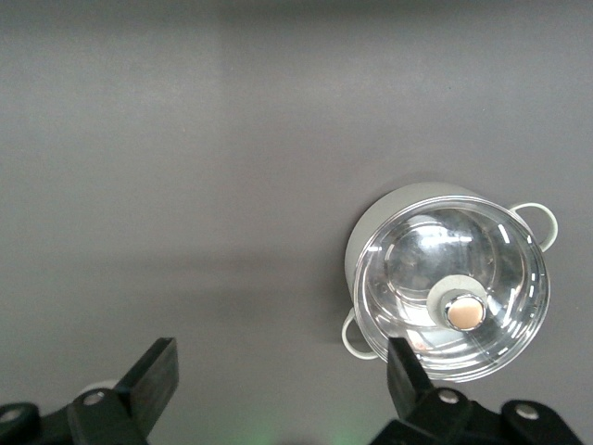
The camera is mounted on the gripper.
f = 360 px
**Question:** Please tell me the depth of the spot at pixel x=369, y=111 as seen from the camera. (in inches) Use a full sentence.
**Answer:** The estimated depth of the spot at pixel x=369, y=111 from the camera is 20.9 inches.

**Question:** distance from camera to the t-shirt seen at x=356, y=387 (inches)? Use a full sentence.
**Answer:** I don't see the t-shirt anywhere in the frame.

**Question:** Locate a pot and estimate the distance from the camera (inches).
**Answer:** x=448, y=281, 16.1 inches

